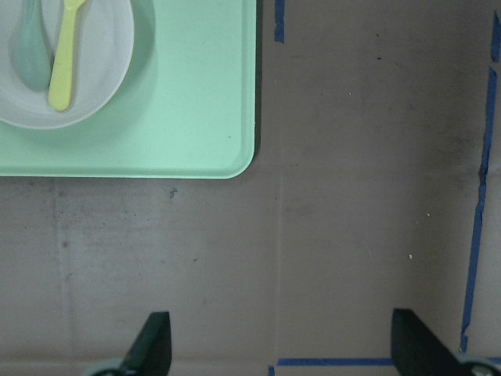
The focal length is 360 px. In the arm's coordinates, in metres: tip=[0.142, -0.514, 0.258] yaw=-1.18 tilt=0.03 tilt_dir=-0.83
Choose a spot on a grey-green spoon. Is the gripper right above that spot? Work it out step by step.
Grey-green spoon: pixel (32, 55)
Spot straight below the gripper: (259, 219)
Gap right in the image ~ -0.225 m
Gap up in the image ~ 0.178 m
Image right, in the arm's axes = (cos(yaw), sin(yaw)) = (cos(-1.18), sin(-1.18)) = (0.381, -0.925)
Image up, in the arm's axes = (-sin(yaw), cos(yaw)) = (0.925, 0.381)
Move = gap right * image right + gap up * image up = -0.225 * (0.381, -0.925) + 0.178 * (0.925, 0.381) = (0.079, 0.276) m
New position = tip + move = (0.142, -0.514) + (0.079, 0.276) = (0.221, -0.238) m
Length of the move = sqrt(0.079**2 + 0.276**2) = 0.287 m
Lined up (within 0.02 m)? 0.287 >= 0.02, so no
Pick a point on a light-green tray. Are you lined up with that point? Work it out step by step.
Light-green tray: pixel (180, 117)
Spot straight below the gripper: (259, 219)
Gap right in the image ~ -0.082 m
Gap up in the image ~ 0.114 m
Image right, in the arm's axes = (cos(yaw), sin(yaw)) = (cos(-1.18), sin(-1.18)) = (0.381, -0.925)
Image up, in the arm's axes = (-sin(yaw), cos(yaw)) = (0.925, 0.381)
Move = gap right * image right + gap up * image up = -0.082 * (0.381, -0.925) + 0.114 * (0.925, 0.381) = (0.074, 0.119) m
New position = tip + move = (0.142, -0.514) + (0.074, 0.119) = (0.216, -0.395) m
Length of the move = sqrt(0.074**2 + 0.119**2) = 0.140 m
Lined up (within 0.02 m)? 0.140 >= 0.02, so no
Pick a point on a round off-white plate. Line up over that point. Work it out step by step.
Round off-white plate: pixel (105, 25)
Spot straight below the gripper: (259, 219)
Gap right in the image ~ -0.153 m
Gap up in the image ~ 0.208 m
Image right, in the arm's axes = (cos(yaw), sin(yaw)) = (cos(-1.18), sin(-1.18)) = (0.381, -0.925)
Image up, in the arm's axes = (-sin(yaw), cos(yaw)) = (0.925, 0.381)
Move = gap right * image right + gap up * image up = -0.153 * (0.381, -0.925) + 0.208 * (0.925, 0.381) = (0.134, 0.221) m
New position = tip + move = (0.142, -0.514) + (0.134, 0.221) = (0.276, -0.293) m
Length of the move = sqrt(0.134**2 + 0.221**2) = 0.258 m
Lined up already (within 0.02 m)? 0.258 >= 0.02, so no
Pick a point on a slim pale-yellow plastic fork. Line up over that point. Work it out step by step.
Slim pale-yellow plastic fork: pixel (61, 80)
Spot straight below the gripper: (259, 219)
Gap right in the image ~ -0.200 m
Gap up in the image ~ 0.154 m
Image right, in the arm's axes = (cos(yaw), sin(yaw)) = (cos(-1.18), sin(-1.18)) = (0.381, -0.925)
Image up, in the arm's axes = (-sin(yaw), cos(yaw)) = (0.925, 0.381)
Move = gap right * image right + gap up * image up = -0.200 * (0.381, -0.925) + 0.154 * (0.925, 0.381) = (0.066, 0.244) m
New position = tip + move = (0.142, -0.514) + (0.066, 0.244) = (0.208, -0.270) m
Length of the move = sqrt(0.066**2 + 0.244**2) = 0.253 m
Lined up already (within 0.02 m)? 0.253 >= 0.02, so no
